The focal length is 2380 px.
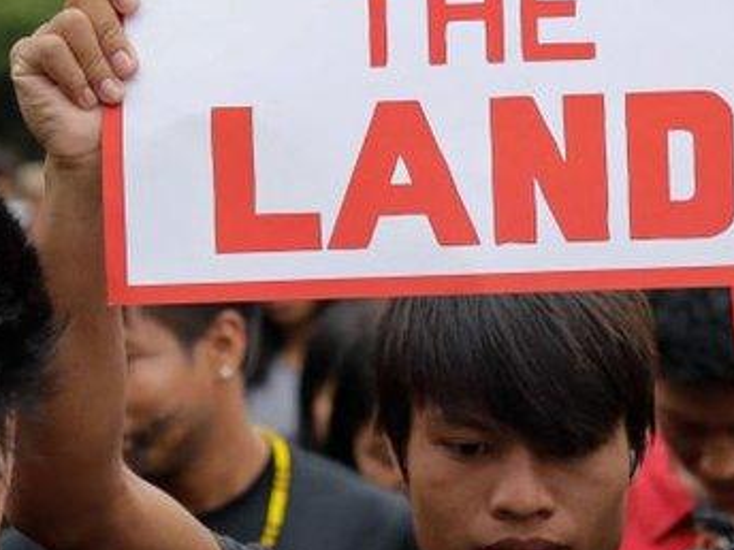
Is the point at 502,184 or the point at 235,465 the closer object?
the point at 502,184

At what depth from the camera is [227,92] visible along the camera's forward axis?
2911 mm

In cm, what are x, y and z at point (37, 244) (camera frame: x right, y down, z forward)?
(-42, -4, 304)

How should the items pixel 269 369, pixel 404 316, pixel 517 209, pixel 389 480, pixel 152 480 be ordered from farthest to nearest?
1. pixel 269 369
2. pixel 389 480
3. pixel 152 480
4. pixel 404 316
5. pixel 517 209

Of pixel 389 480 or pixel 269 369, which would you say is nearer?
pixel 389 480

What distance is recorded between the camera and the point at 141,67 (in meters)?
2.93

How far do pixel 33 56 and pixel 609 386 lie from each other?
35.0 inches

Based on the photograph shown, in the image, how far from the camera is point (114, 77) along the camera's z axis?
9.54ft

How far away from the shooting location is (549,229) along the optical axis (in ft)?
9.37

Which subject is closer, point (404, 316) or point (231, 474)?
point (404, 316)

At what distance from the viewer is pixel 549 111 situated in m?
2.88

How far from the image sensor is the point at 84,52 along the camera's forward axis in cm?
289

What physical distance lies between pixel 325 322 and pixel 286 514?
1.66 m

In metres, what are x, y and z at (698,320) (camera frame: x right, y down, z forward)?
(0.61, 0.08, 4.38)

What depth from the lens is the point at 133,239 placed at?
2.89 m

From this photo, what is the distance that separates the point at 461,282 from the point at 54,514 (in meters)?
0.58

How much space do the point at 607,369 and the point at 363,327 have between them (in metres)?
2.59

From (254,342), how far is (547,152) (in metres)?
3.11

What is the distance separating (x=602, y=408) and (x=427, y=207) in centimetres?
48

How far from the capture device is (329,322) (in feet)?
20.2

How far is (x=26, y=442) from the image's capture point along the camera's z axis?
294 cm

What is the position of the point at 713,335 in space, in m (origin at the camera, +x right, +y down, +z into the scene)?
(0.63, 0.11, 4.32)

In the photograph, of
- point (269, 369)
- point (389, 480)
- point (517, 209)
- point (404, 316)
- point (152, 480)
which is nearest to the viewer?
point (517, 209)
